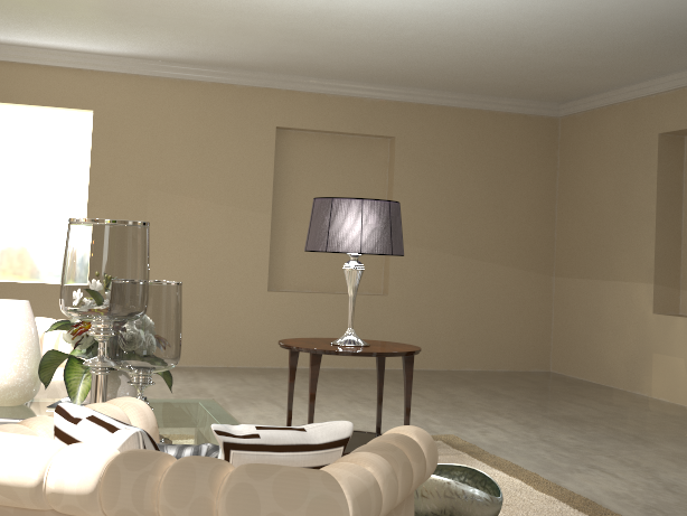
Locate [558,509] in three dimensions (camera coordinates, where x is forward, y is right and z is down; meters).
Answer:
(3.78, 0.81, 0.94)

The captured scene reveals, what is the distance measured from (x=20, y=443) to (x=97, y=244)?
3.19ft

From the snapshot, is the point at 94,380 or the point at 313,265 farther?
the point at 313,265

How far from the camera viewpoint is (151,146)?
7.71 metres

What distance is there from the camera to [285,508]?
1.68 meters

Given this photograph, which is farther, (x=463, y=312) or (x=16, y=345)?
(x=463, y=312)

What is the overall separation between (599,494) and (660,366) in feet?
10.9

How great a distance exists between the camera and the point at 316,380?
4439mm

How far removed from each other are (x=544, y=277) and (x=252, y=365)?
2.69m

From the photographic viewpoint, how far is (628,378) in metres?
7.60

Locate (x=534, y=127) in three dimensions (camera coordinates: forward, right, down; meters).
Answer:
(8.67, 1.68, -1.15)

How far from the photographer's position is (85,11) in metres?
6.15

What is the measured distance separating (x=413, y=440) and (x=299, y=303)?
5973 millimetres

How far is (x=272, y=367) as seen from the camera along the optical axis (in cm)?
803

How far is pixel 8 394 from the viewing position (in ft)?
11.9

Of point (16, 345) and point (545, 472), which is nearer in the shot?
point (16, 345)

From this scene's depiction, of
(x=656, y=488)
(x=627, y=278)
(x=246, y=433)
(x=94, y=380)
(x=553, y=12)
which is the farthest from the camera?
(x=627, y=278)

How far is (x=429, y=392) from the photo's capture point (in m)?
7.00

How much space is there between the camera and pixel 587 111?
27.2 feet

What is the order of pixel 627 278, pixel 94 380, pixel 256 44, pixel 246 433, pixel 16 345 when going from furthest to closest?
pixel 627 278 > pixel 256 44 > pixel 16 345 > pixel 94 380 > pixel 246 433

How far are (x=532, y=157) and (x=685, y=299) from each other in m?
1.99

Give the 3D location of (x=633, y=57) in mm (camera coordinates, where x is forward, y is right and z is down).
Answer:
(6663, 1977, -1363)

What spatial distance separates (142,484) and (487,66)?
19.4 ft
